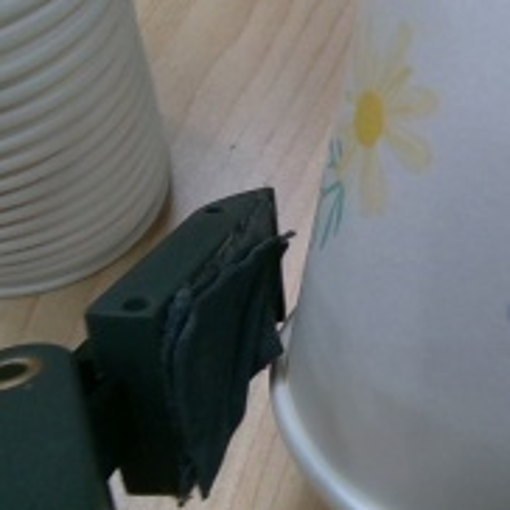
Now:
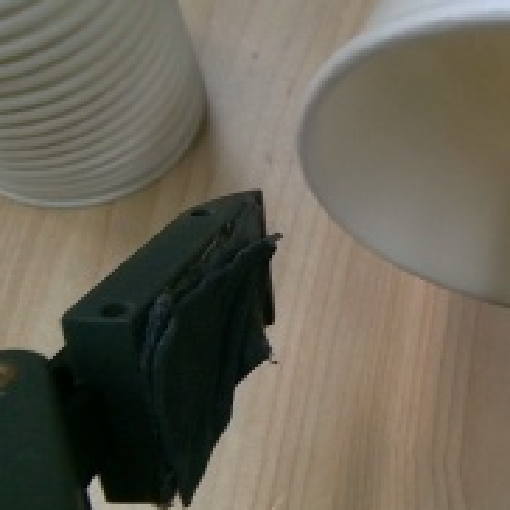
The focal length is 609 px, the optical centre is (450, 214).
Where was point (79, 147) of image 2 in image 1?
[4, 223]
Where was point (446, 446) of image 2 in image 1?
out of view
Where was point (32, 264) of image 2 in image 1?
out of view
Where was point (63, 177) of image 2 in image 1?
out of view
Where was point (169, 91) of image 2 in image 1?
[125, 170]
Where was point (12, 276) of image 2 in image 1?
out of view
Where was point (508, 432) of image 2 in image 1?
out of view
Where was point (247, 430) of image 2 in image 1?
out of view
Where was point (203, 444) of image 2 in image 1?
on the gripper
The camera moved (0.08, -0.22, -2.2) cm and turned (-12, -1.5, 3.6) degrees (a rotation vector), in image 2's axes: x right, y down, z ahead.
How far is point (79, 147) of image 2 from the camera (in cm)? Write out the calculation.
Same point in image 1: (4, 223)
Lens distortion: too large to triangulate
Depth: about 15.0 cm
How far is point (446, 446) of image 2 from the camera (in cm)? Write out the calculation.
Same point in image 1: out of view, so can't triangulate
Depth: about 16.9 cm
